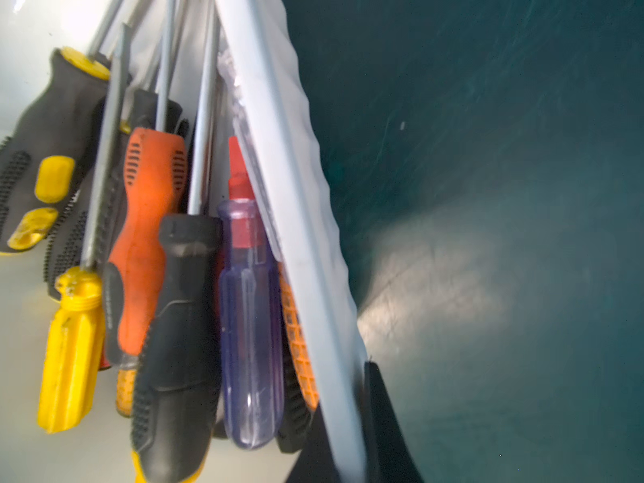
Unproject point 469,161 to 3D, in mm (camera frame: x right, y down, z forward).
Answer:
(65, -32, 112)

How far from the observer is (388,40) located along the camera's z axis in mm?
106

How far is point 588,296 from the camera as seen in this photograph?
0.117m

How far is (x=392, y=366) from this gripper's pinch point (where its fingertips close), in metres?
0.068

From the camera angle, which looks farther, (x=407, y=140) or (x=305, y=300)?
(x=407, y=140)

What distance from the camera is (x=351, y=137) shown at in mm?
121

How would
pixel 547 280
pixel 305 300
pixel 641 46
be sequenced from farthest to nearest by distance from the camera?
pixel 547 280, pixel 641 46, pixel 305 300

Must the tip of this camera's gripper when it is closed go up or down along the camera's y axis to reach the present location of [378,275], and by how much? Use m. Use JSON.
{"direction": "up", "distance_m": 0.033}

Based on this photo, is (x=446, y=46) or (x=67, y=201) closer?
(x=446, y=46)

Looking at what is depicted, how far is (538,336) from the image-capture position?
128 millimetres

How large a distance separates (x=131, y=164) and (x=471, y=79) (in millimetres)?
135

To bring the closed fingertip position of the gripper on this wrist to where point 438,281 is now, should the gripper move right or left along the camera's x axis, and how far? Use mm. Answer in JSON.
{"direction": "right", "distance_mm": 46}

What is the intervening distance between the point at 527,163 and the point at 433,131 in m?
0.042

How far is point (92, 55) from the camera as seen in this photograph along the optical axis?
0.400 feet

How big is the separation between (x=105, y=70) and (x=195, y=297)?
0.097 m

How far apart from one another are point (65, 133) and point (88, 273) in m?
0.054

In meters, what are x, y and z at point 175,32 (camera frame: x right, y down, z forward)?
(-0.061, -0.082, 0.117)

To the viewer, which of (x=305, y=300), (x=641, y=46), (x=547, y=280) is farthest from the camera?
(x=547, y=280)

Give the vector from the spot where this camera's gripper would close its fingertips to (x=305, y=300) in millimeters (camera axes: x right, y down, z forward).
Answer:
(-16, -37, -33)

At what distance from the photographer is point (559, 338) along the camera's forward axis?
0.413 ft

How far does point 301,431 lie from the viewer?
4.17 inches

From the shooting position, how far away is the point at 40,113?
112 mm

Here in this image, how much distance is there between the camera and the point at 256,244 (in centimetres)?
10.0

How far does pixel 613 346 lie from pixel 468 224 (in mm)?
91

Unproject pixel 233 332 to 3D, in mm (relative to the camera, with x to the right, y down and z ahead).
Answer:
(-30, 30, 98)

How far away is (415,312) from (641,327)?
10.2cm

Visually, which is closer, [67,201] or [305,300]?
[305,300]
